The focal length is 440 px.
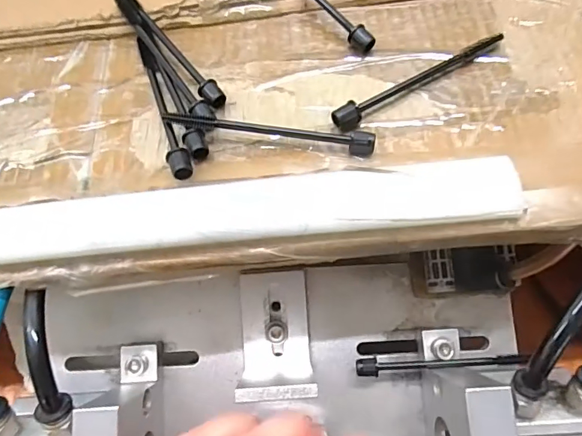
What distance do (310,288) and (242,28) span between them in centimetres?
15.5

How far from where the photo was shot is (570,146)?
0.200m

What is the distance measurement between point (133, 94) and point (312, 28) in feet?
0.340

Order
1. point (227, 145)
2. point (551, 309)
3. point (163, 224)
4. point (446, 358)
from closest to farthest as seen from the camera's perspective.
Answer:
1. point (163, 224)
2. point (227, 145)
3. point (446, 358)
4. point (551, 309)

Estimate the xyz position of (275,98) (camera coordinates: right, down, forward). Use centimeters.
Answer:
(-0.8, -6.1, 22.5)

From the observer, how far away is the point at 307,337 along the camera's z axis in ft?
0.828

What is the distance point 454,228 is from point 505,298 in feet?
0.339

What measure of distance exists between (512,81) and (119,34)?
214 mm

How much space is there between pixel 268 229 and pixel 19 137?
0.473ft

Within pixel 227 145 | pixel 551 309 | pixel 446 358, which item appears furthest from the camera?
pixel 551 309

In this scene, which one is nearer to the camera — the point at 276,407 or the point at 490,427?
the point at 490,427

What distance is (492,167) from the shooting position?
0.188m

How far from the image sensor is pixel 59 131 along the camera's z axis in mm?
225

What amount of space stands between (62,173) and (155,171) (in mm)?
46

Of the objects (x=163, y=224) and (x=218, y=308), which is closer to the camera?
(x=163, y=224)

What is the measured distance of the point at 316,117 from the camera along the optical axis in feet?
0.712

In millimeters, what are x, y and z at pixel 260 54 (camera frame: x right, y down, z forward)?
(-17, -89, 240)

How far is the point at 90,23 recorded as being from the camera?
9.76 inches

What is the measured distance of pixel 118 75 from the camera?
239 mm

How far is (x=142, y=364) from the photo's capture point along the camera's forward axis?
0.240 m

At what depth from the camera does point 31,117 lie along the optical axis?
231mm

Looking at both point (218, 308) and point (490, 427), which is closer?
point (490, 427)

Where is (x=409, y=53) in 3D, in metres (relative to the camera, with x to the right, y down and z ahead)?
(0.062, -0.086, 0.231)
